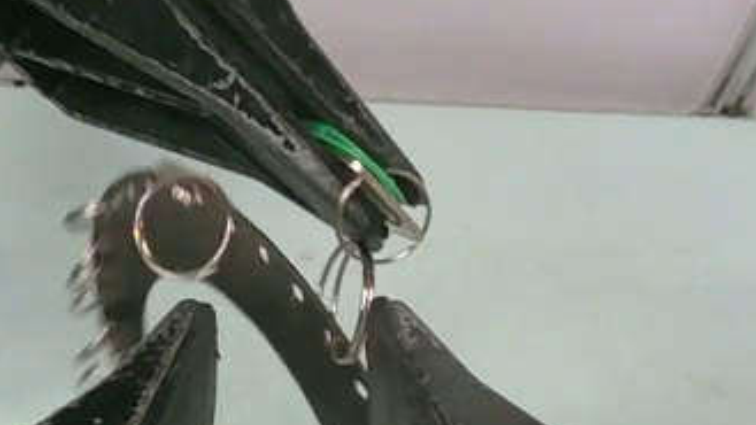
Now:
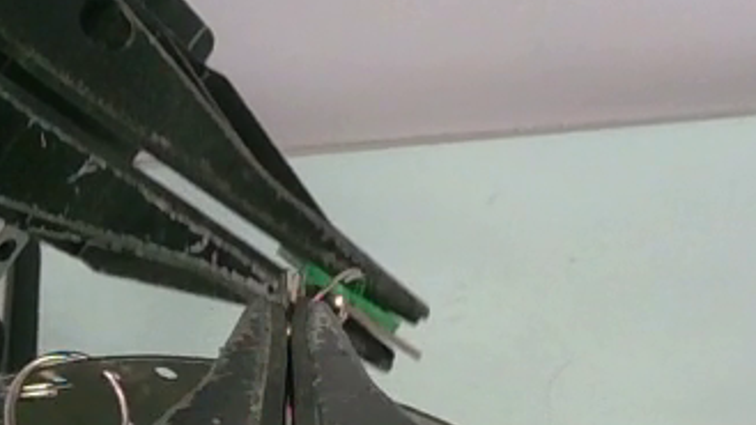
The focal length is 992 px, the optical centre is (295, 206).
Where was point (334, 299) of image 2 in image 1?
moved
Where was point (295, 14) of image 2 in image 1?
out of view
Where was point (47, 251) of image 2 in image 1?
out of view
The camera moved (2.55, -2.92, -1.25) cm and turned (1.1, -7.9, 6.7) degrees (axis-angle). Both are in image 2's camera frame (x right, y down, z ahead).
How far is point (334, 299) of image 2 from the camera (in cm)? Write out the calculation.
Same point in image 1: it moved, so can't triangulate
Depth by eye ≈ 18.0 cm
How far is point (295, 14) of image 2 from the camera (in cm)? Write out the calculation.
Same point in image 1: out of view, so can't triangulate
Depth by eye ≈ 77.5 cm
